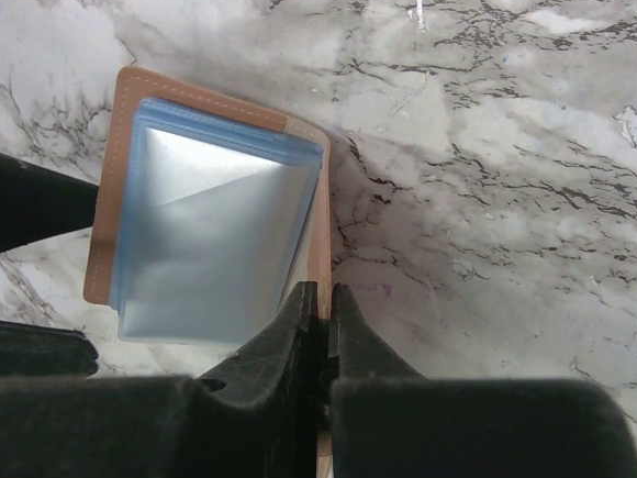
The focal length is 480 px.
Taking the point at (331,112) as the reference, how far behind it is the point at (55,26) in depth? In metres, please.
Roughly 0.070 m

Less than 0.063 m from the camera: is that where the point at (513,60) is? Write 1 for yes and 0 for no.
0

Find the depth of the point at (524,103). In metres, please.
Roughly 0.144 m

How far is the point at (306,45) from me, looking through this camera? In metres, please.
Roughly 0.178 m

